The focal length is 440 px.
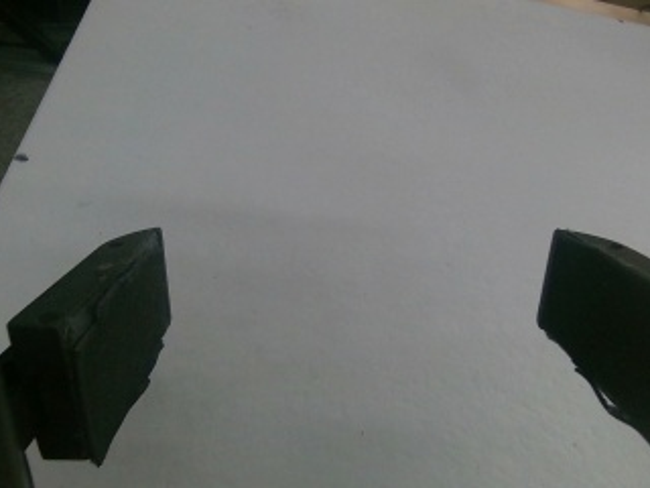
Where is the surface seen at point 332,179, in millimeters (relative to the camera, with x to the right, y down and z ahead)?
(3, -28, 196)

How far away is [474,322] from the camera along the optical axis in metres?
0.167

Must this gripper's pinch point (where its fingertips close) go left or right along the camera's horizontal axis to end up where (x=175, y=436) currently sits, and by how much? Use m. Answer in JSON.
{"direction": "left", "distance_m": 0.048}

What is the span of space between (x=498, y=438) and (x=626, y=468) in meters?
0.045

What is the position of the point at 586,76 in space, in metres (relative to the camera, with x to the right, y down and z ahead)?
(0.187, -0.120, 0.320)

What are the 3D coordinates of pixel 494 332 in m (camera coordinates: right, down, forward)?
(0.063, 0.033, 0.167)

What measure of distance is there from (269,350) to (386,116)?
0.143 m

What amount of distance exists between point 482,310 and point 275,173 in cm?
10.1

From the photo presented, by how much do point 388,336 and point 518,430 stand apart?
5.1 cm

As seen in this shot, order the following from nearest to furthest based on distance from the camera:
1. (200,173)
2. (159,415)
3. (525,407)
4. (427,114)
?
1. (159,415)
2. (525,407)
3. (200,173)
4. (427,114)

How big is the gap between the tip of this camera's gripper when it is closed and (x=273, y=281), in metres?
0.053

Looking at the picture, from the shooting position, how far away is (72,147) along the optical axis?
0.174 m

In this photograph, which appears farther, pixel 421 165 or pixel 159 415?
pixel 421 165

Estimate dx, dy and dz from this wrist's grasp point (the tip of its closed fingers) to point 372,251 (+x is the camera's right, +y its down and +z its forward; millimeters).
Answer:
(13, -4, 64)

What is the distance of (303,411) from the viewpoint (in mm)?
134

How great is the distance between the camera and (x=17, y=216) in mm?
149

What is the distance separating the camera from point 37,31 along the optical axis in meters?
1.242

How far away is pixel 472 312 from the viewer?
6.69 inches

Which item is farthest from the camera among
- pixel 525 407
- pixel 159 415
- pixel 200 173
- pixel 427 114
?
pixel 427 114

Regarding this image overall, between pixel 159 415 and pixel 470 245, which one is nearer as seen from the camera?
pixel 159 415

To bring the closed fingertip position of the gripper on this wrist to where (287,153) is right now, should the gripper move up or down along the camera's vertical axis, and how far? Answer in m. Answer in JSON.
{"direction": "up", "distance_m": 0.048}

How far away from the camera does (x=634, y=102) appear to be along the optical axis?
12.35 inches

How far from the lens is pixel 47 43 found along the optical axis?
1.243 m

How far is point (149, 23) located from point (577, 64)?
0.300 m

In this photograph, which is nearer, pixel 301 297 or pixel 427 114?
pixel 301 297

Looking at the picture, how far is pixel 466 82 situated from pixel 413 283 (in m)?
0.159

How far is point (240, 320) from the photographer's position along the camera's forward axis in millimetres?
147
